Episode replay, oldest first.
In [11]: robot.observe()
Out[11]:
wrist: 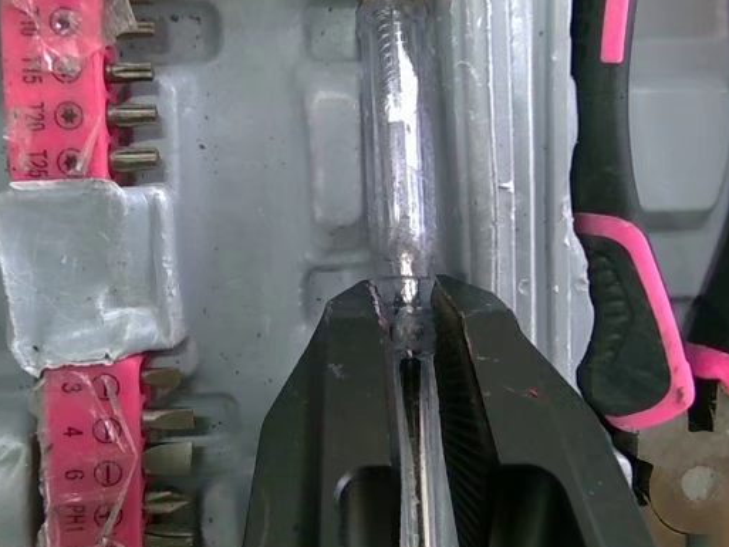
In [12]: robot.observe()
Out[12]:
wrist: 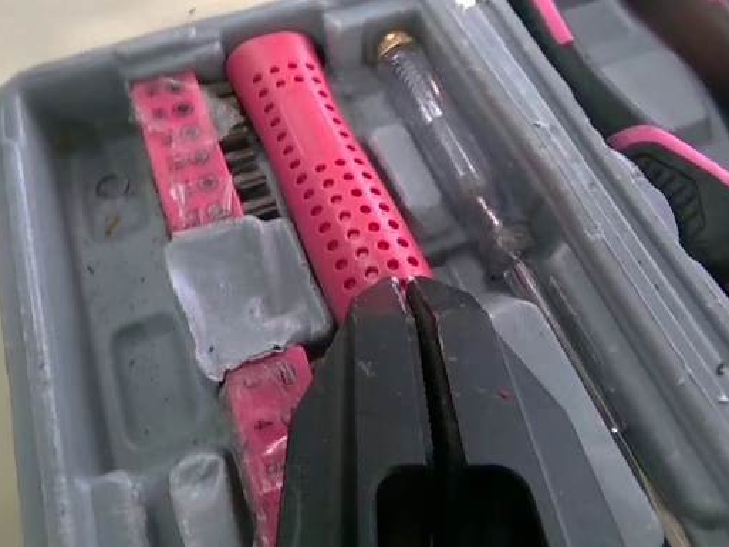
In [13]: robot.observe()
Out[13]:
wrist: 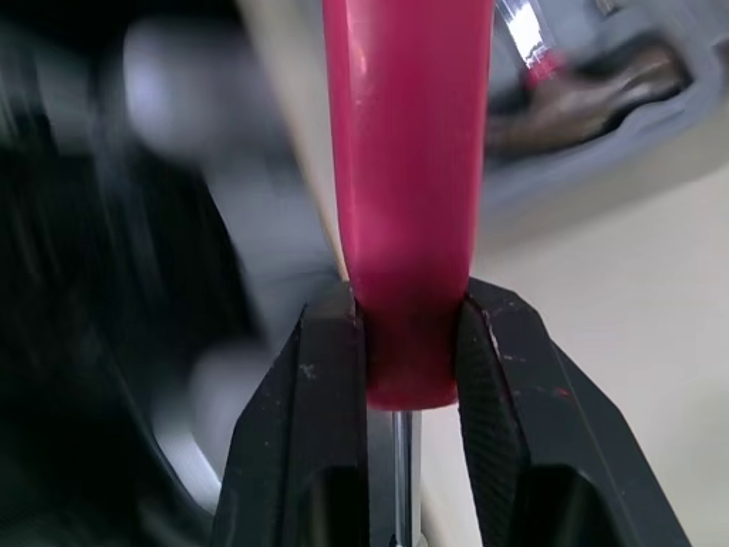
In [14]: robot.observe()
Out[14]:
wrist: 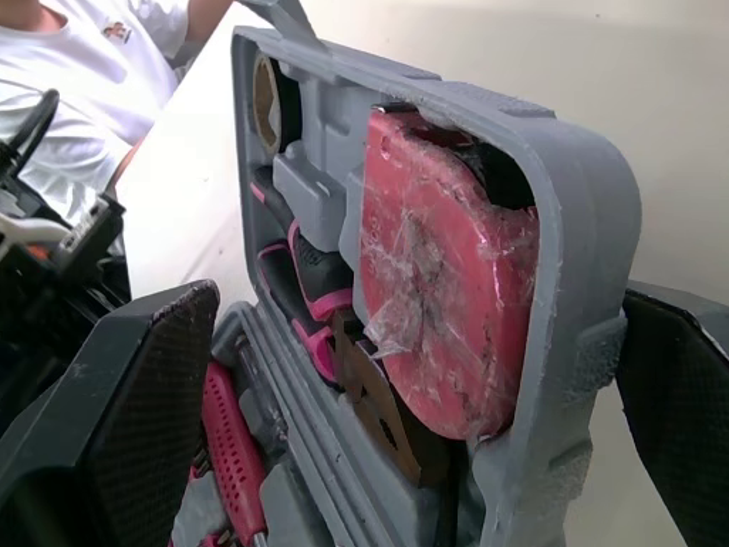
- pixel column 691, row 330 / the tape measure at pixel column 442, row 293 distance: 1.5 in.
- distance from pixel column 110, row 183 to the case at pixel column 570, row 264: 36.6 in.
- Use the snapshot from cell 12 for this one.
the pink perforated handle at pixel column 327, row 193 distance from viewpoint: 4.6 in.
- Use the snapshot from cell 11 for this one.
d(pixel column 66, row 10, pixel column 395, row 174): 2.4 in.
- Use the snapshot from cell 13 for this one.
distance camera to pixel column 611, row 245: 7.5 in.
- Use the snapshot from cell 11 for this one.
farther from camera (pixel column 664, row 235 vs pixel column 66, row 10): Pixel column 664, row 235.
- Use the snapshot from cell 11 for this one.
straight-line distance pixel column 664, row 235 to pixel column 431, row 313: 2.1 in.
